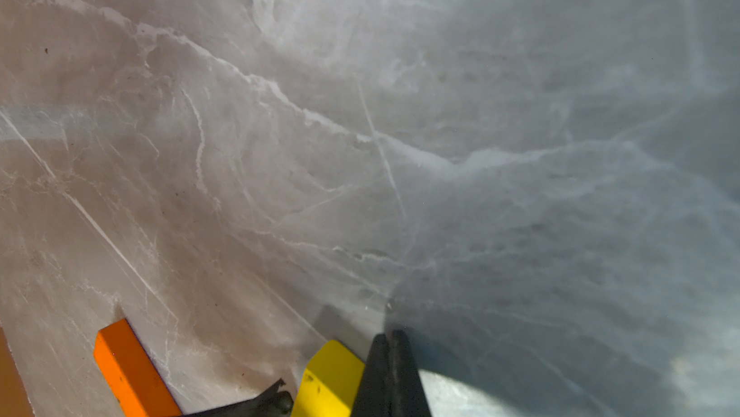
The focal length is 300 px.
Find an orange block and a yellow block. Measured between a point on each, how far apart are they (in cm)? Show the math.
Orange block: pixel (144, 396), depth ≈ 17.9 cm
Yellow block: pixel (333, 372), depth ≈ 10.0 cm
Difference in the image plane ≈ 14.1 cm
Depth difference = 17.9 - 10.0 = 7.9 cm
Straight-line distance = √(difference in the image plane² + depth difference²) = √(14.1² + 7.9²) = 16.2 cm
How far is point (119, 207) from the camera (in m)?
0.174
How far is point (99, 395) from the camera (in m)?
0.258
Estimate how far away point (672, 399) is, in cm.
6.5
